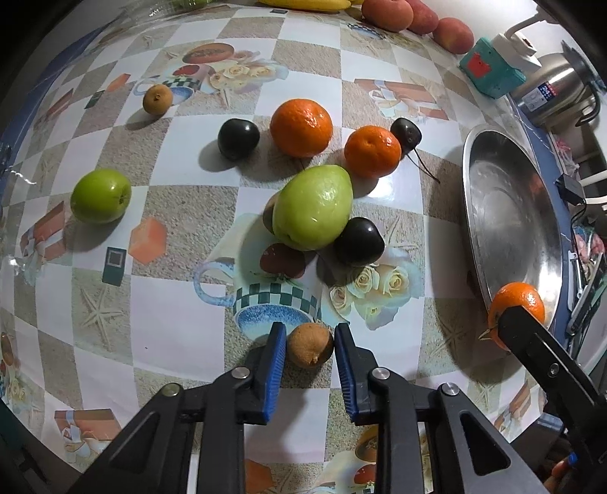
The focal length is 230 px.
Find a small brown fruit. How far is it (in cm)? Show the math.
Location: (309, 345)
Opposite edges: (310, 322), (310, 369)
Apparent size = 369 - 322 = 47 px
Actual size ≈ 2.5 cm
Distance from the camera = focal length * actual size / apparent size = 230 * 2.5 / 47 = 12.2 cm
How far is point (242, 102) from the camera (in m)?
0.140
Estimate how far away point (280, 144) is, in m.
0.124
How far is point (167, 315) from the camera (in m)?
0.120
